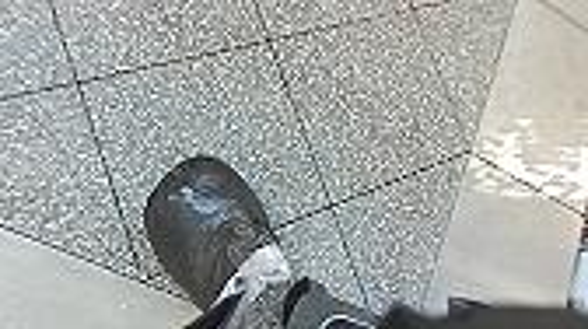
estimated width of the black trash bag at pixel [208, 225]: 26 cm
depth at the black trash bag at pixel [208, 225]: 71 cm
